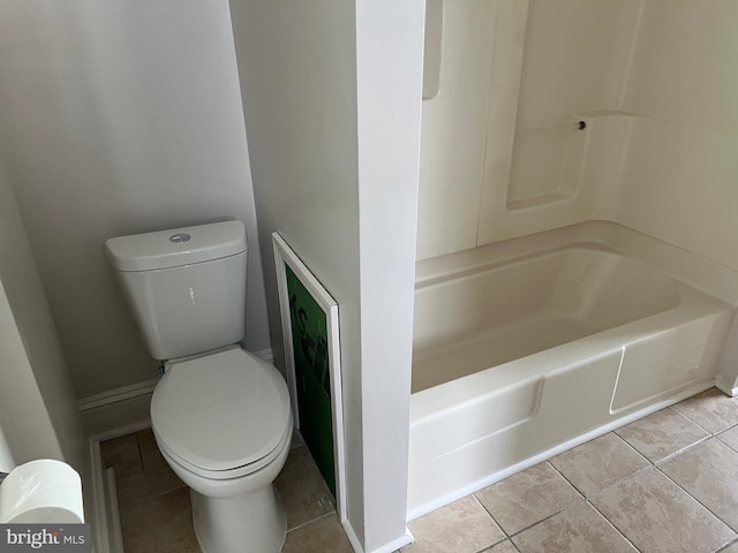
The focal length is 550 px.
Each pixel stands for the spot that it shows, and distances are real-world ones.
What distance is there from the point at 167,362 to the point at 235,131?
797 mm

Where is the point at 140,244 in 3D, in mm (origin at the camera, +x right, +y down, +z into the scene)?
(-698, -97, 1668)

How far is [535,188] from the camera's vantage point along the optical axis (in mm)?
2395

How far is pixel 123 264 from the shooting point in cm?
161

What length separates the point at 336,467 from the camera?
162cm

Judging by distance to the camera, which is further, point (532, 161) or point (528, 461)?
point (532, 161)

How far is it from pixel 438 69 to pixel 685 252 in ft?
4.08

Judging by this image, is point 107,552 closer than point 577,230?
Yes

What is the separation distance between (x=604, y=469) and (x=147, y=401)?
1.66m

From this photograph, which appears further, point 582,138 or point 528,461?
point 582,138

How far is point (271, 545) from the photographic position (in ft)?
5.25

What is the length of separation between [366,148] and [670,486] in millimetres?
1568

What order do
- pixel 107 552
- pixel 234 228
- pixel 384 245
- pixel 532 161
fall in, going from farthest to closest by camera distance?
pixel 532 161, pixel 234 228, pixel 107 552, pixel 384 245

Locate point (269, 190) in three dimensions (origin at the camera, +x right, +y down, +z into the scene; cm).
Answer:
(-32, -27, 173)

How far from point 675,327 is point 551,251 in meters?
0.62

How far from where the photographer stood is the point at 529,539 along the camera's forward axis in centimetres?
163

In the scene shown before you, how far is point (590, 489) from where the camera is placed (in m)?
1.79

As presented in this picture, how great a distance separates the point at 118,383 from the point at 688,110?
2363mm

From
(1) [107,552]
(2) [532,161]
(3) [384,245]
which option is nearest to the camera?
(3) [384,245]

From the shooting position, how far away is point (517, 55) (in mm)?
2021

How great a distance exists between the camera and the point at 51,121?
5.21 feet

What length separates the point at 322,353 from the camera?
4.94 feet

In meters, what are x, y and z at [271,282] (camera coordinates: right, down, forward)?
(-0.35, 0.02, 1.98)
